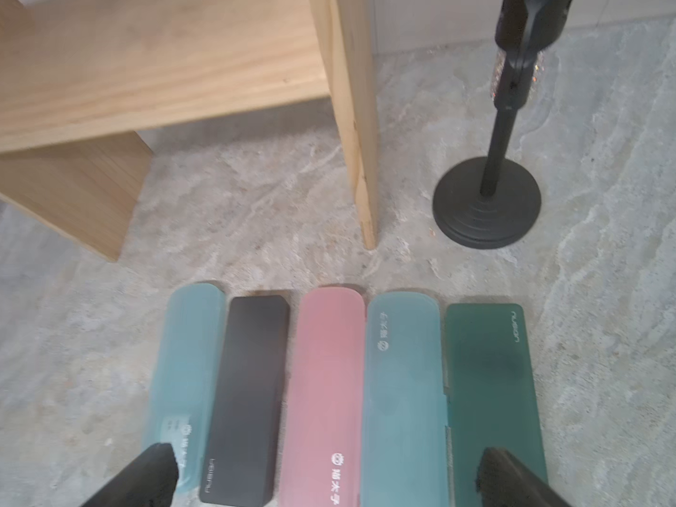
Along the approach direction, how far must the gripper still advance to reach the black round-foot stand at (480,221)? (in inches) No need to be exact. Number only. 11
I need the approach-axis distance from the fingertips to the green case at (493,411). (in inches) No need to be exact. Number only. 6
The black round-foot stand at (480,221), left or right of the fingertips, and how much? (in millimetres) right: 168
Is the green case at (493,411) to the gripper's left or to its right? right
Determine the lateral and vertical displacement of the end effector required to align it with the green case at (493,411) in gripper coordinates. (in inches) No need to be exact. right: 6 / down: 5
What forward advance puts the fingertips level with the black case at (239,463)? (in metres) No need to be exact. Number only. 0.14
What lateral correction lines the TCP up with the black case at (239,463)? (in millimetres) left: 87
